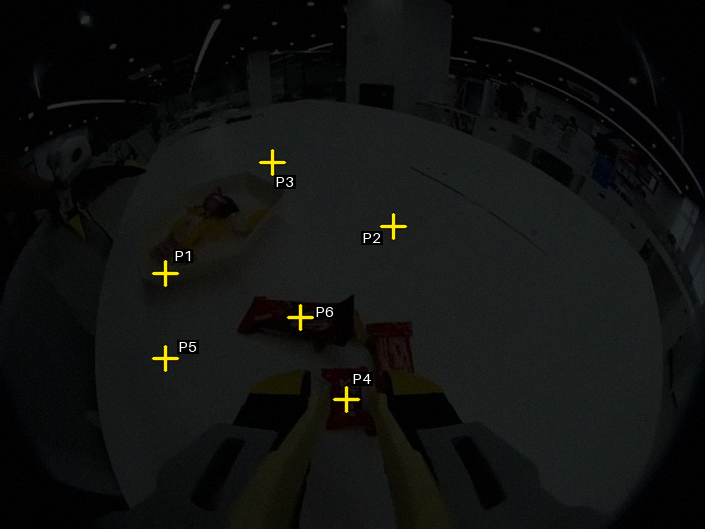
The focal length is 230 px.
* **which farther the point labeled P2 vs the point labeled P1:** point labeled P2
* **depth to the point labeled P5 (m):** 0.15
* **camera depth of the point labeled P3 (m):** 0.43
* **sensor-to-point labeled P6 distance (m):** 0.16
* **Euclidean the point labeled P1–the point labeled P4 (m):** 0.20
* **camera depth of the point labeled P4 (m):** 0.13
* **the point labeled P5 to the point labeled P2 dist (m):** 0.28
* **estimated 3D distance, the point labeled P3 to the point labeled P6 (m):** 0.39
